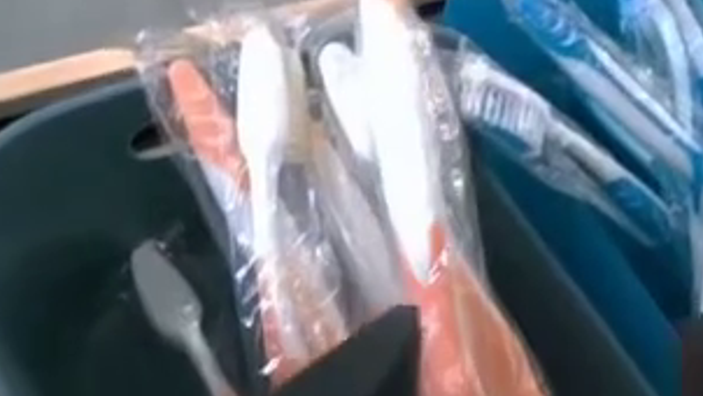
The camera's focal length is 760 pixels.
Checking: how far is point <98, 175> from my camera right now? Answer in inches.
~8 inches

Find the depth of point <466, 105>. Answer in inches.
~8 inches

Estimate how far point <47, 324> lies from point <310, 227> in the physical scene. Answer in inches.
~3 inches

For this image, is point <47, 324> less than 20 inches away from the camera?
yes

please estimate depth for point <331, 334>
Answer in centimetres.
~18 centimetres

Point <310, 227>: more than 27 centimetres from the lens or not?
no

